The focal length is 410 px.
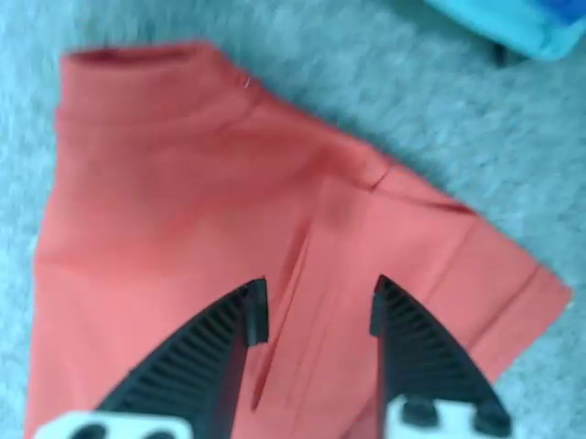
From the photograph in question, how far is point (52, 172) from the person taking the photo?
0.599 ft

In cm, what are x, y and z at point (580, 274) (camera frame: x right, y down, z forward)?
(11.9, 2.2, 17.0)

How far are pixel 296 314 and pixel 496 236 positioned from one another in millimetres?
88

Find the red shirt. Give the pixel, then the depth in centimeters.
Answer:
[183,183], 15.0 centimeters

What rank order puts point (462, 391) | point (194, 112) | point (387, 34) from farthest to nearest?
point (387, 34) > point (194, 112) > point (462, 391)

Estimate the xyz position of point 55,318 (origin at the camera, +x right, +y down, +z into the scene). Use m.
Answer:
(-0.100, 0.042, 0.176)

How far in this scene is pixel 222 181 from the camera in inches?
5.97

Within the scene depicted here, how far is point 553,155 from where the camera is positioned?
0.162 metres

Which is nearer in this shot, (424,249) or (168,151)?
(168,151)

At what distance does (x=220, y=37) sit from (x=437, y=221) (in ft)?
0.367

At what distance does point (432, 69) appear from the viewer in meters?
0.159

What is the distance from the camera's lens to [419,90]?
0.161m

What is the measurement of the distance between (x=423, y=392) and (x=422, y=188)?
0.092 meters

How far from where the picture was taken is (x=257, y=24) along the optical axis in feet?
0.530

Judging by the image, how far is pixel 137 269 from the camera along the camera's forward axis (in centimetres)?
16.4

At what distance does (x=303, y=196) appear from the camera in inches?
6.13

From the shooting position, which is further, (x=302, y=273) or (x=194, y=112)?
(x=302, y=273)

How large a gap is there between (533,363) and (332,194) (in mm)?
118
